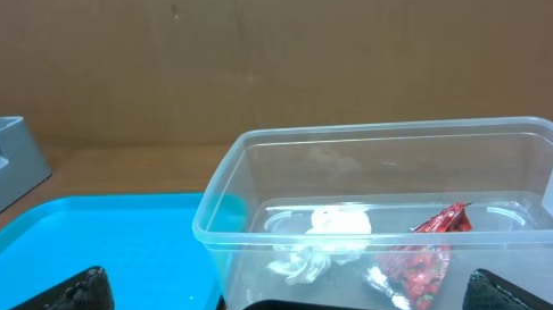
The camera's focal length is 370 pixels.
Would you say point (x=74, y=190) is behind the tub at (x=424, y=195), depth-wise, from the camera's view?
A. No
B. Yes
B.
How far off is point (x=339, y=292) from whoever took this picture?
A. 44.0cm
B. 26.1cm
B.
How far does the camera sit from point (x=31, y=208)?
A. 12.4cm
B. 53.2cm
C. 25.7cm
B.
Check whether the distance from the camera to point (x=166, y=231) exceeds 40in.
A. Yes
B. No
B.
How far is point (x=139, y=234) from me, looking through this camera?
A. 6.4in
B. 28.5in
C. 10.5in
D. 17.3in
D.
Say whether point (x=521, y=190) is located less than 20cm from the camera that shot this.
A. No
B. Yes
A.
